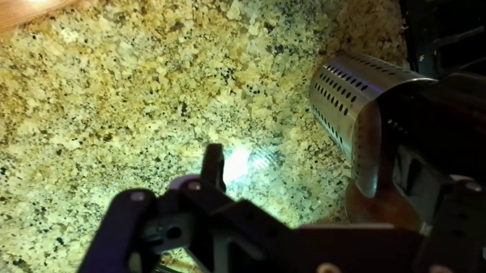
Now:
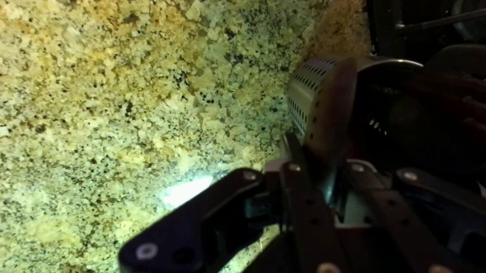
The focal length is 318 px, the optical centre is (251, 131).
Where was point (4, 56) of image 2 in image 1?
[66, 77]
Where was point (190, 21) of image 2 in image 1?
[232, 20]
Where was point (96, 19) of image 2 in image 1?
[145, 31]
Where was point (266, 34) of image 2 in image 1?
[303, 22]
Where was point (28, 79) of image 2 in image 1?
[91, 94]
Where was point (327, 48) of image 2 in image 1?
[360, 27]
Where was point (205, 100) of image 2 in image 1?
[251, 91]
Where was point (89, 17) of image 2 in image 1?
[138, 31]
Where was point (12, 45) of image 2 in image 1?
[73, 66]
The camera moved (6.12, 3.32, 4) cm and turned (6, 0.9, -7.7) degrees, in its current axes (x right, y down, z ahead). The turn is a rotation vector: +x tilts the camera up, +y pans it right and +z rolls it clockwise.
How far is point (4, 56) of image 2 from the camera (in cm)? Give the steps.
In image 1: (66, 77)
Lens distortion: small
Corrected for the turn = (66, 77) rotated by (-6, -0.9, 7.7) degrees = (69, 86)
Parallax in x = 69 - 4 = 65 px
Pixels from centre = 69 - 251 = -182 px
Depth = (focal length * move right - pixels from centre * move ahead) / parallax = (318 * 6.12 - (-182) * 4) / 65 = (1946.16 - (-728)) / 65 = 2674.16 / 65 = 41.1 cm
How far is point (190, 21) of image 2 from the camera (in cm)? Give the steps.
In image 1: (232, 20)
Lens distortion: small
Corrected for the turn = (232, 20) rotated by (-6, -0.9, 7.7) degrees = (240, 54)
Parallax in x = 240 - 190 = 50 px
Pixels from centre = 240 - 251 = -11 px
Depth = (focal length * move right - pixels from centre * move ahead) / parallax = (318 * 6.12 - (-11) * 4) / 50 = (1946.16 - (-44)) / 50 = 1990.16 / 50 = 39.8 cm
